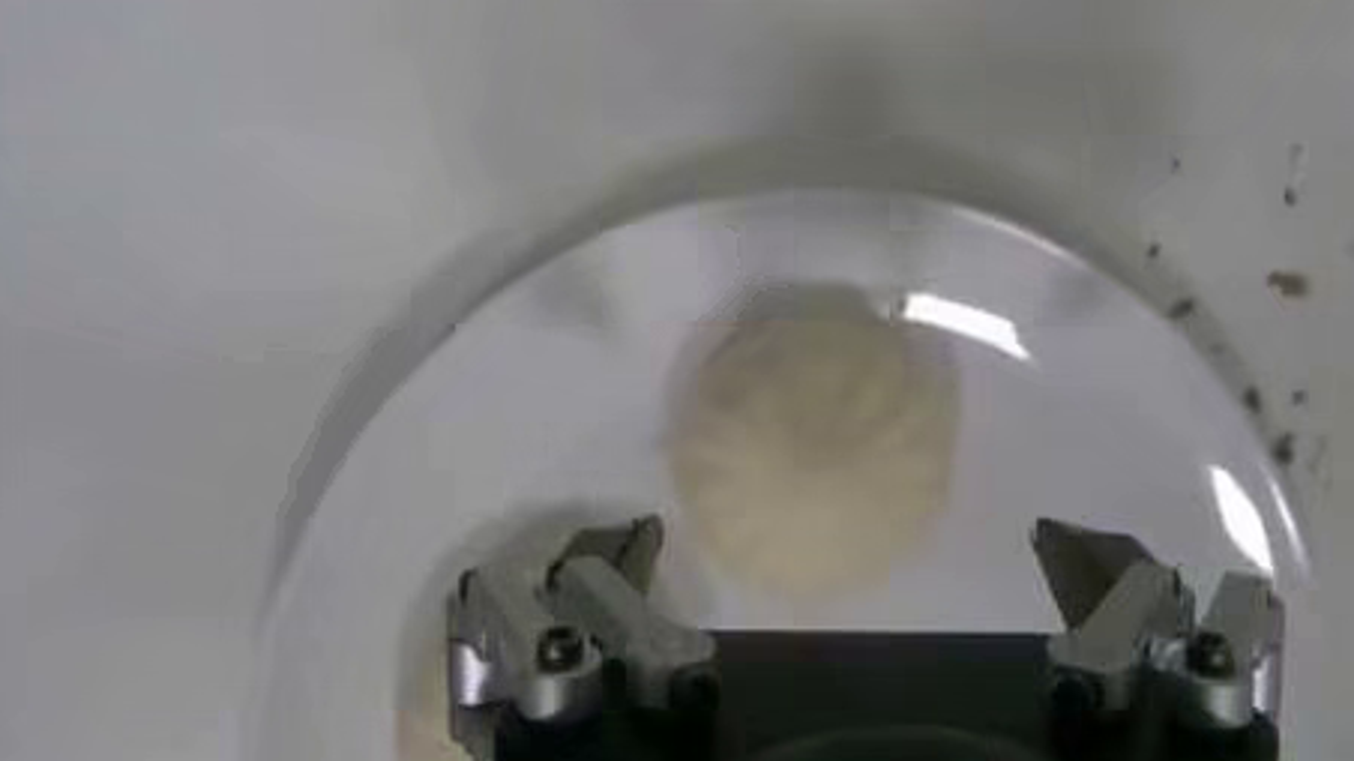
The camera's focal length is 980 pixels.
<question>I need the width of the baozi.</question>
<answer>8.4 cm</answer>
